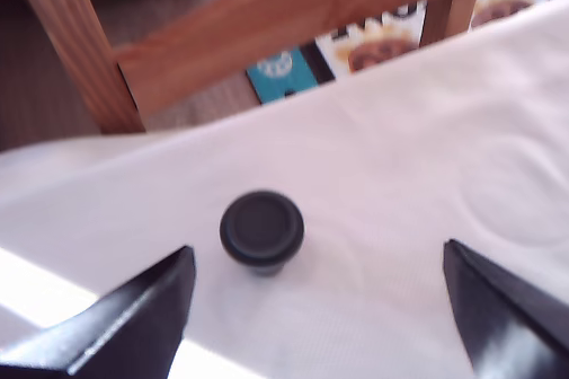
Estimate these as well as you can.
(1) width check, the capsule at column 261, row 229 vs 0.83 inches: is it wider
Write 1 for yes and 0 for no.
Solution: 1
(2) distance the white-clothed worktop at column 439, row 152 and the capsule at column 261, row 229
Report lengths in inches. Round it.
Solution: 5 inches
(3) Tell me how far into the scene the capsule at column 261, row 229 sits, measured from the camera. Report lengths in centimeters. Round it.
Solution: 23 centimeters
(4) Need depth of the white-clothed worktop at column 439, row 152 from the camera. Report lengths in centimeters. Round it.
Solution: 29 centimeters
